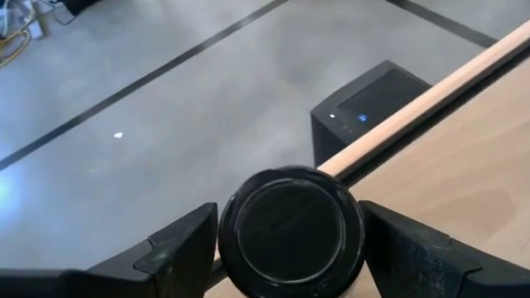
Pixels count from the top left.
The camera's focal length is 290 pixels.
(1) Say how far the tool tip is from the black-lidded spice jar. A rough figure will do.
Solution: 1 in.
